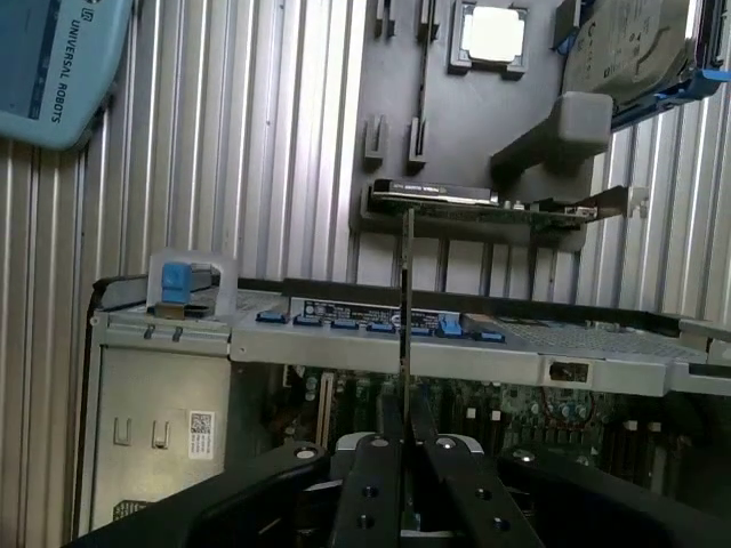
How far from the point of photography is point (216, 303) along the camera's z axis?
274 millimetres

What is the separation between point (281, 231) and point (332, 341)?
0.618 feet

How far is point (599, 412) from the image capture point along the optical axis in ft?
1.261

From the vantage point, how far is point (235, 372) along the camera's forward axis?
24.0 centimetres

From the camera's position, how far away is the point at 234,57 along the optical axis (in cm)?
38.4

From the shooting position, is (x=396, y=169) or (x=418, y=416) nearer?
(x=418, y=416)

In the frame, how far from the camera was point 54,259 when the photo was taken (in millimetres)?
385

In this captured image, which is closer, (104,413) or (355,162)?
(104,413)

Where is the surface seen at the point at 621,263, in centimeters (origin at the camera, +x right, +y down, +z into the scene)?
(23.0, -1.4, 39.9)

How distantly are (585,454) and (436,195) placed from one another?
0.864 feet

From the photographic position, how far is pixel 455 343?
235mm

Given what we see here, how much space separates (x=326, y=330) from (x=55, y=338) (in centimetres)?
29.1

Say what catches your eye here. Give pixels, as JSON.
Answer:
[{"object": "ram", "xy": [406, 308]}]

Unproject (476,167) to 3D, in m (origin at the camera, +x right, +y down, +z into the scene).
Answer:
(0.097, -0.097, 0.387)

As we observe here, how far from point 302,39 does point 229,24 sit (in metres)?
0.064

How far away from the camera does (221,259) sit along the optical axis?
25.8 cm

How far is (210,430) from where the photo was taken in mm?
232

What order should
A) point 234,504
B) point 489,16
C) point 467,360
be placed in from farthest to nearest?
point 489,16, point 467,360, point 234,504
